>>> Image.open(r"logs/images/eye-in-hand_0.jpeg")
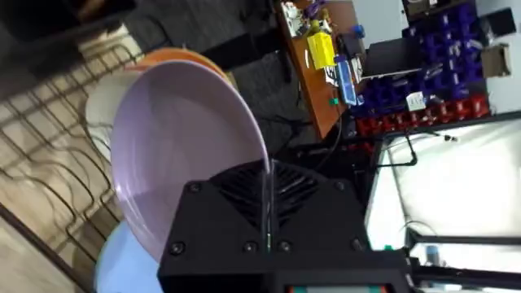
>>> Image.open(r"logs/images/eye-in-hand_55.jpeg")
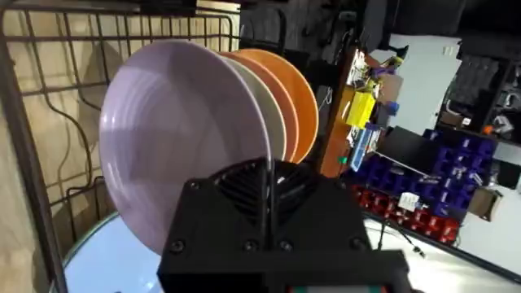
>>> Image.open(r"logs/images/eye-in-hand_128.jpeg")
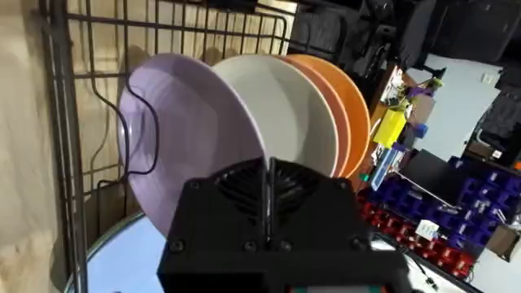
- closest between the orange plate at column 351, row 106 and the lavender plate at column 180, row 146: the lavender plate
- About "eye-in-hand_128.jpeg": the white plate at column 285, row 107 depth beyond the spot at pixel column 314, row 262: 0.2 meters
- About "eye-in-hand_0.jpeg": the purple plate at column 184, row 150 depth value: 0.2 meters
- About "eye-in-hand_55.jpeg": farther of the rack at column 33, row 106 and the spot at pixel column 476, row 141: the spot at pixel column 476, row 141
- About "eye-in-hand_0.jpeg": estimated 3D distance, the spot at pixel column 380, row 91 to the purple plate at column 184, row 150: 5.1 meters
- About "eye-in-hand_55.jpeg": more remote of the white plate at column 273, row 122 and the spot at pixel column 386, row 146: the spot at pixel column 386, row 146
